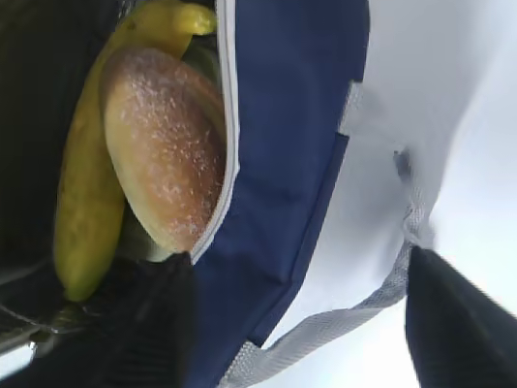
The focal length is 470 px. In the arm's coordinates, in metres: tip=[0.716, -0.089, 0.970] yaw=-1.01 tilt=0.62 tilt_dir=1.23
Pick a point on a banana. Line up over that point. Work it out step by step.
Banana: at (162, 23)
Where the gripper would land: (415, 240)
Gap right in the picture: about -0.112 m
Gap up in the picture: about 0.115 m
Picture right, in the arm's axes = (cos(yaw), sin(yaw)) = (cos(-1.01), sin(-1.01)) = (0.532, -0.847)
Picture up, in the arm's axes = (-sin(yaw), cos(yaw)) = (0.847, 0.532)
Move = gap right * picture right + gap up * picture up = -0.112 * (0.532, -0.847) + 0.115 * (0.847, 0.532) = (0.038, 0.156) m
Goal = tip + move = (0.716, -0.089) + (0.038, 0.156) = (0.754, 0.067) m
Distance to move = sqrt(0.038^2 + 0.156^2) = 0.161 m
Lined up to begin with (within 0.02 m)? 0.161 >= 0.02, so no
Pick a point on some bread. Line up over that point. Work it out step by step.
Bread: at (162, 111)
Where the gripper would land: (415, 240)
Gap right in the picture: about -0.093 m
Gap up in the picture: about 0.064 m
Picture right, in the arm's axes = (cos(yaw), sin(yaw)) = (cos(-1.01), sin(-1.01)) = (0.532, -0.847)
Picture up, in the arm's axes = (-sin(yaw), cos(yaw)) = (0.847, 0.532)
Move = gap right * picture right + gap up * picture up = -0.093 * (0.532, -0.847) + 0.064 * (0.847, 0.532) = (0.005, 0.113) m
Goal = tip + move = (0.716, -0.089) + (0.005, 0.113) = (0.721, 0.024) m
Distance to move = sqrt(0.005^2 + 0.113^2) = 0.113 m
Lined up to begin with (within 0.02 m)? 0.113 >= 0.02, so no
